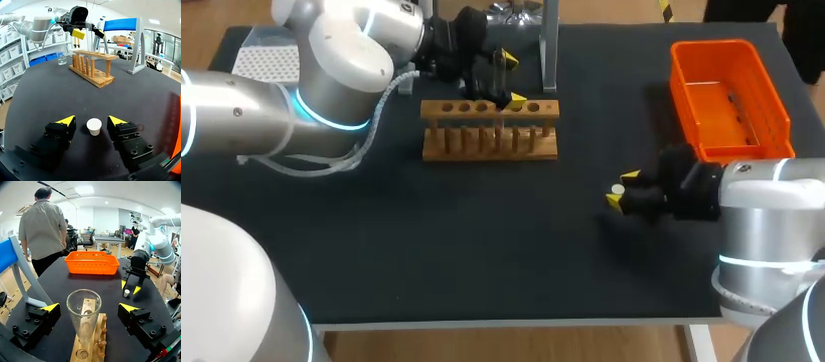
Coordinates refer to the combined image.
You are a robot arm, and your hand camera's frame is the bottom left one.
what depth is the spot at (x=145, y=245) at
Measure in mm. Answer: 310 millimetres
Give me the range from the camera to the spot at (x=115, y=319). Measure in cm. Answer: 22.0 centimetres
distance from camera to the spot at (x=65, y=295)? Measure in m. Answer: 0.315 metres
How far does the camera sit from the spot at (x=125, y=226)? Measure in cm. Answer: 428.2 centimetres
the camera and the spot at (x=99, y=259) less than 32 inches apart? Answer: Yes
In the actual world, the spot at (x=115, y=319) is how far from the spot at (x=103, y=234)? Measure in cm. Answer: 352.4 centimetres
